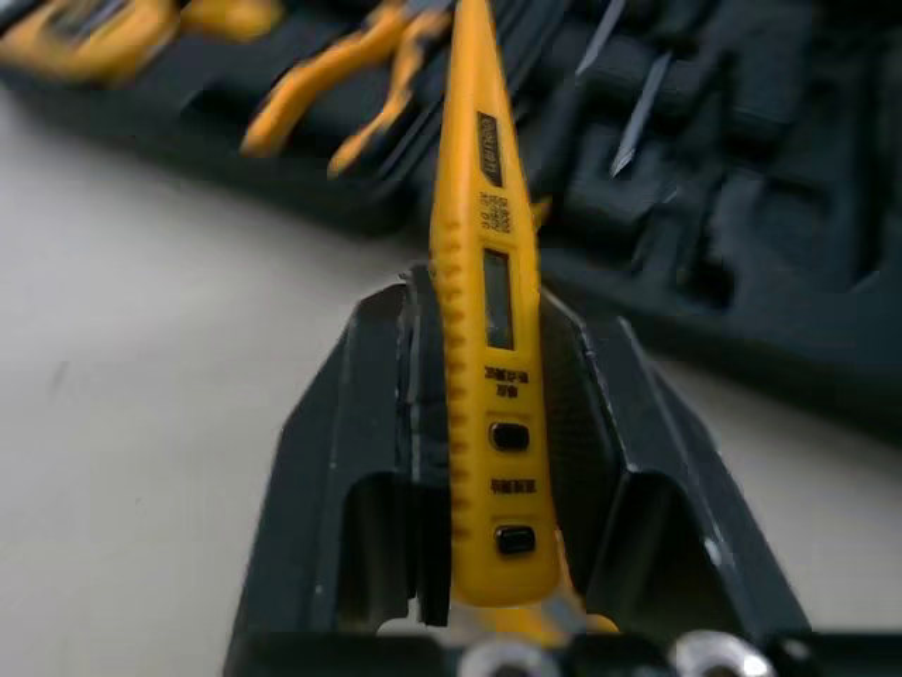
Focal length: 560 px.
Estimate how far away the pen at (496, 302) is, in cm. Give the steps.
Real size ≈ 1.6 cm
Opposite edges: (439, 306), (541, 299)
Apparent size = √((541 - 439)² + (306 - 299)²) = 102 px
Depth = focal length · real size / apparent size = 560 · 1.6 / 102 = 8.8 cm
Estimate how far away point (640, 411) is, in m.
0.062
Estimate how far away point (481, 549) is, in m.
0.070
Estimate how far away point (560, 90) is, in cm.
22.3
